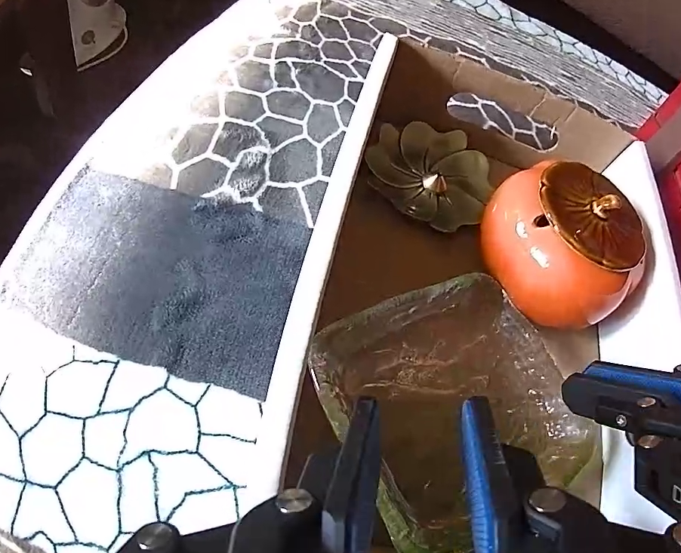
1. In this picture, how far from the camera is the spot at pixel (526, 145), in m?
0.28
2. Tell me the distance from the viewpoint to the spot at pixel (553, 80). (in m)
0.38
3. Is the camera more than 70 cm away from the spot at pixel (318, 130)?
no
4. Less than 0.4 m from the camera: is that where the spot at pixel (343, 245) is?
yes
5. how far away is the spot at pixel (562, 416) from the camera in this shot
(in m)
0.20
